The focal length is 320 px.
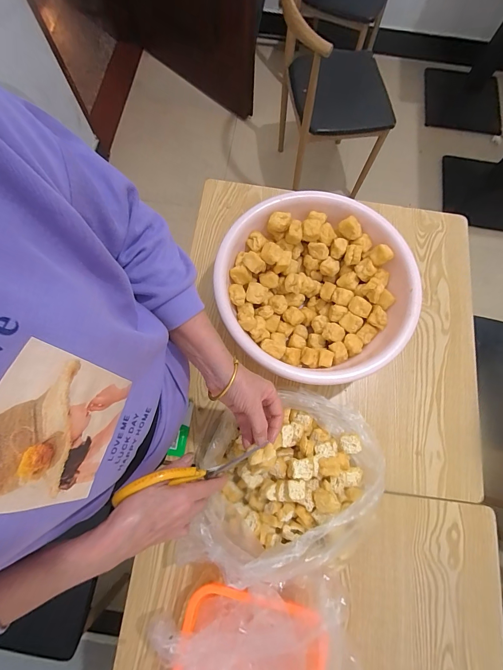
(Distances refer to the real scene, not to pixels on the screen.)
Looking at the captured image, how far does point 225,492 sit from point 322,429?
19.0cm

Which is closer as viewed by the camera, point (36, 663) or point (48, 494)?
point (48, 494)

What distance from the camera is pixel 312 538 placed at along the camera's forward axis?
421mm

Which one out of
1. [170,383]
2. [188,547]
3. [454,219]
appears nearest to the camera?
[170,383]

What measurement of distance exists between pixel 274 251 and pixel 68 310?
38.0cm

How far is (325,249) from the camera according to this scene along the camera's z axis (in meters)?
0.58

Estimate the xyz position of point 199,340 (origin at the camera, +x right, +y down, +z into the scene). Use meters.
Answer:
(-0.064, 0.006, 0.401)

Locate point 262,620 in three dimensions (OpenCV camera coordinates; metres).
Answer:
(0.015, 0.385, 0.433)

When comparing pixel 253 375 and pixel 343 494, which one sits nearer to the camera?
pixel 253 375

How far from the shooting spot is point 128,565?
3.438ft

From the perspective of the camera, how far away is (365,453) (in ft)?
1.73

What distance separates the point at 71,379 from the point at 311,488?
41.3cm

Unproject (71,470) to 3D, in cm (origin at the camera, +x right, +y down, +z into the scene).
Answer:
(-14.8, 11.2, 26.6)

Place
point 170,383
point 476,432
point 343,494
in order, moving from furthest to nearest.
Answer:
point 476,432
point 343,494
point 170,383

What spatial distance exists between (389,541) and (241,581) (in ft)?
0.94

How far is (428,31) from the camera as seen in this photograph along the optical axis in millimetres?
1751

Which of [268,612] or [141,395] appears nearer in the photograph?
[141,395]

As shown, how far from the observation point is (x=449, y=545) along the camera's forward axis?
1.775 ft

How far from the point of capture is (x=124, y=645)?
493mm

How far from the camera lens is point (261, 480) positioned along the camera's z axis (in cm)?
52.1

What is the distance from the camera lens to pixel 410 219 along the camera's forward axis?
2.315 feet

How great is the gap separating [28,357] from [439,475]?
647 mm

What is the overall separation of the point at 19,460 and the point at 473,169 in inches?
81.94
